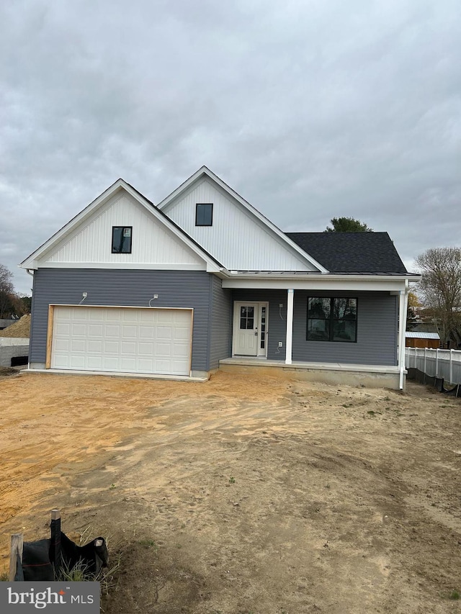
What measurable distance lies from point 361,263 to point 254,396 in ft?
23.1

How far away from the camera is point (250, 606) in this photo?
2.64 meters

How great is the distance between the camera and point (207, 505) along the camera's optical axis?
404cm

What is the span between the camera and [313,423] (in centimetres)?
781

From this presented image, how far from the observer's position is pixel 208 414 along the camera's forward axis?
838 centimetres

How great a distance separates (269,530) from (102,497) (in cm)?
174

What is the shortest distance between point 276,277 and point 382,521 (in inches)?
401

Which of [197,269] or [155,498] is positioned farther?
[197,269]

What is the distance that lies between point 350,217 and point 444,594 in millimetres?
37143

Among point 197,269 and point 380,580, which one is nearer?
point 380,580

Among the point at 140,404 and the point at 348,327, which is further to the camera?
the point at 348,327

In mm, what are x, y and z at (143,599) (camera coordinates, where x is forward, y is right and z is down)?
(2672, -565, 1910)

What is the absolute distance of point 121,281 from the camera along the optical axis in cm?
1323

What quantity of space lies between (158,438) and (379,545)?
12.7ft

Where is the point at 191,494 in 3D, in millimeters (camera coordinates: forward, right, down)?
(4289, -411, 1959)

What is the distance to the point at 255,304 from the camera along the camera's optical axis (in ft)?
50.5

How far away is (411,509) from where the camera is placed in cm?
422

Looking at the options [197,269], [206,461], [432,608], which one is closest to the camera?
[432,608]

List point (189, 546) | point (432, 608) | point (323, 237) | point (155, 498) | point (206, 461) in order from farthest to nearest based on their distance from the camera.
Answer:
point (323, 237)
point (206, 461)
point (155, 498)
point (189, 546)
point (432, 608)

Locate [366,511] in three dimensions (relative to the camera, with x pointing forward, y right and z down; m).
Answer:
(4.11, 1.36, 2.05)

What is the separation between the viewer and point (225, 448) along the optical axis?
5895 millimetres

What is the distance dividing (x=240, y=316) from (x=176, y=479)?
36.3 ft

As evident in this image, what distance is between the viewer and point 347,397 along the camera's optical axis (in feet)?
36.1
